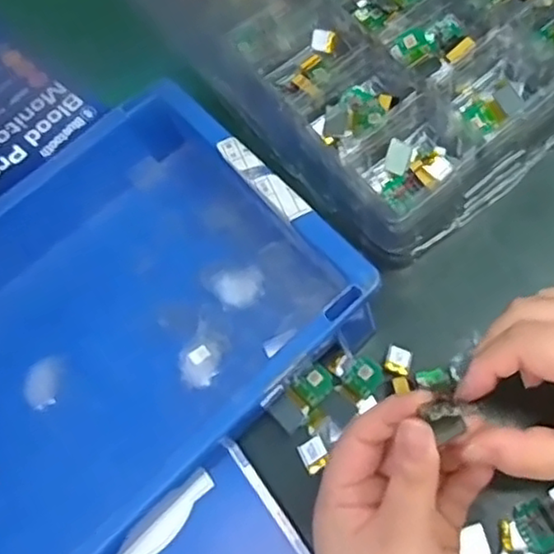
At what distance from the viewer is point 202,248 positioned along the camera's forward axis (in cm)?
43.9

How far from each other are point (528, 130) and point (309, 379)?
0.20 metres

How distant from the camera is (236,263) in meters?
0.43

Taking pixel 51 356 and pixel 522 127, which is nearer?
pixel 522 127

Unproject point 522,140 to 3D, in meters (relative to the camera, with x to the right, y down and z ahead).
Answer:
(0.151, -0.083, 0.383)

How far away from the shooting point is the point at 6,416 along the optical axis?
1.417 ft

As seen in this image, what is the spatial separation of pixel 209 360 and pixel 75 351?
8.6 centimetres

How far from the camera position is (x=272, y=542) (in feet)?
1.26

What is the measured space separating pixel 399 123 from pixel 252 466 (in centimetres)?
21.9

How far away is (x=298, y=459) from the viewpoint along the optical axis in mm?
392

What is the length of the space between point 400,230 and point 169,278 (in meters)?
0.15

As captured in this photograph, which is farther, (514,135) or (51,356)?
(51,356)

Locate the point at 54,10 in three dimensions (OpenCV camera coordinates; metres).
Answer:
(-0.185, -0.225, 0.559)

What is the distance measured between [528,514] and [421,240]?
15.8 centimetres

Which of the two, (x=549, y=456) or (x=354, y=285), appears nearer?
(x=549, y=456)

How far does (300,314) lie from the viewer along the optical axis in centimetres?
40.7

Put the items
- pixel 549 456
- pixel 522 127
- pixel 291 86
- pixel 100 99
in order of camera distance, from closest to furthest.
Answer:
pixel 549 456
pixel 522 127
pixel 291 86
pixel 100 99

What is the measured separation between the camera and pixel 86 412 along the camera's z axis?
417 mm

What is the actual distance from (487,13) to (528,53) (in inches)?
1.51

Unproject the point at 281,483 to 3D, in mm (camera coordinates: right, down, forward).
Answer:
(5, 113, 391)

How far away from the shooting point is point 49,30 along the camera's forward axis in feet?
1.83

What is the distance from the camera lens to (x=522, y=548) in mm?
357

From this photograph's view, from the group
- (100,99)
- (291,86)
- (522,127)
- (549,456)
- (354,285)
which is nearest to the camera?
(549,456)
